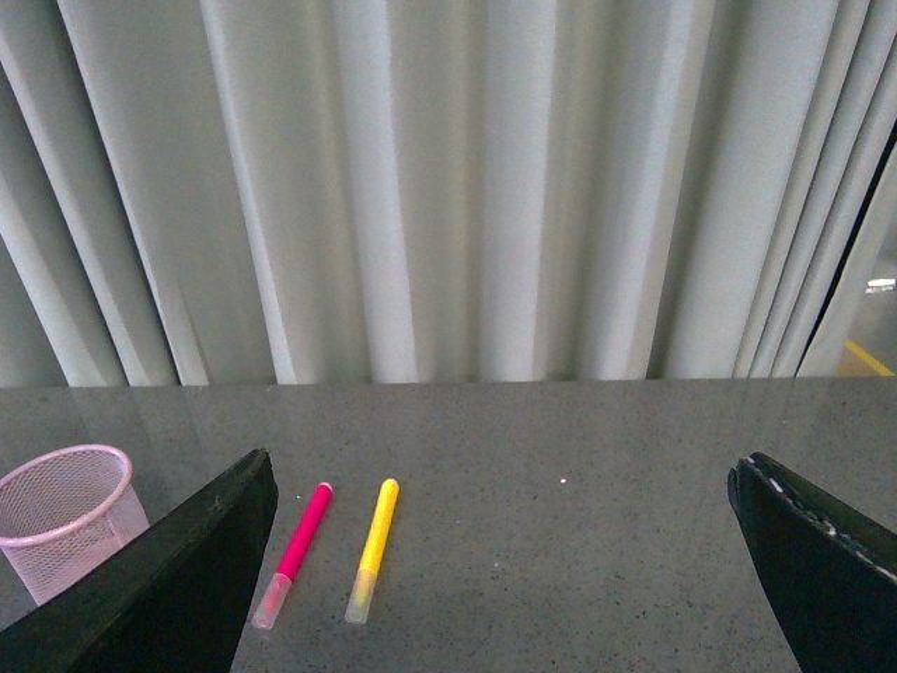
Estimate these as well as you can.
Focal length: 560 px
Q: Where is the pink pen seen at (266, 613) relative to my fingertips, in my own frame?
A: left by 13.6 cm / down by 28.9 cm / forward by 16.5 cm
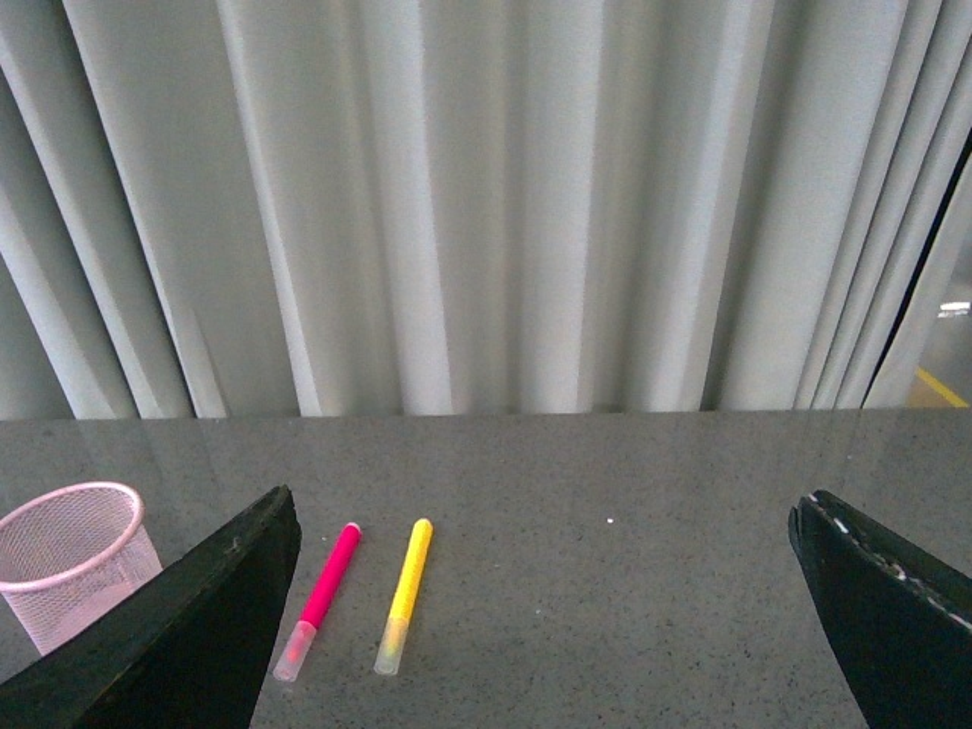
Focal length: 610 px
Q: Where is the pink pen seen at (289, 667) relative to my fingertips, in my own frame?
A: left by 13.6 cm / down by 29.0 cm / forward by 16.4 cm
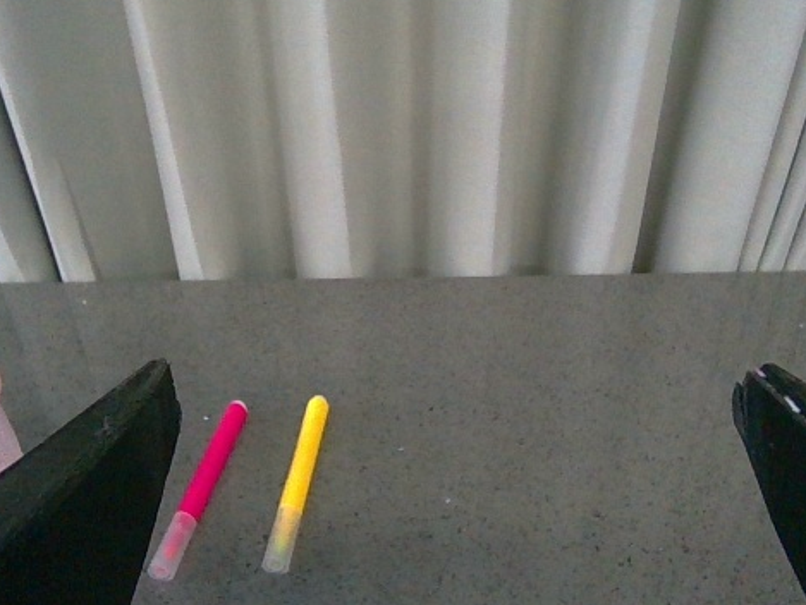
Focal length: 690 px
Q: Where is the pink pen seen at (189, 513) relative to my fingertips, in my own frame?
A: left by 13.1 cm / down by 28.7 cm / forward by 19.6 cm
